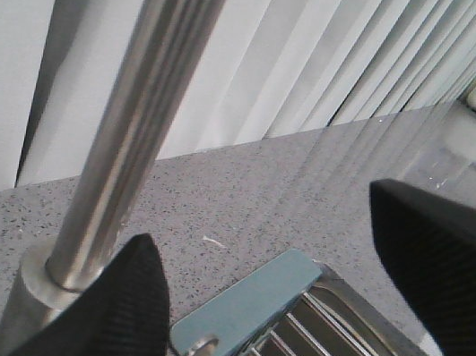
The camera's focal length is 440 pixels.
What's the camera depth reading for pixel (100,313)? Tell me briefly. Depth: 82mm.
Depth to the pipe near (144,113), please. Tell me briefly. 144mm, roughly.
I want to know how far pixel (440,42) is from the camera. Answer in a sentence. I'd estimate 868mm.
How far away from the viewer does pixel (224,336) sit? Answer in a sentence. I'd say 303mm.
